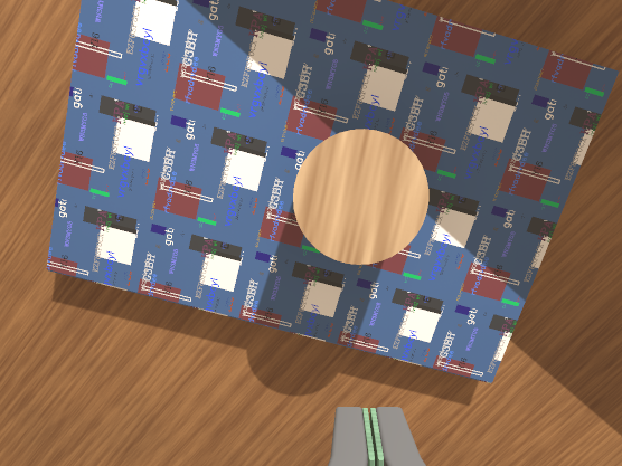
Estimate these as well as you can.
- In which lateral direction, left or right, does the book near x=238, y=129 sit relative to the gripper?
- left
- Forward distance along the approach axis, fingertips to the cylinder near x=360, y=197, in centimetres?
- roughly 4.1 cm
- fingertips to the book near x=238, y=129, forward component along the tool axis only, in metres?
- roughly 0.088 m
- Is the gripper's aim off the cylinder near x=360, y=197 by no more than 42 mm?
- no
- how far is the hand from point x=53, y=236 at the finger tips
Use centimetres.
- roughly 17.3 cm
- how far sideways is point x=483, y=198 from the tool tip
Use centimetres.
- 6.1 cm right
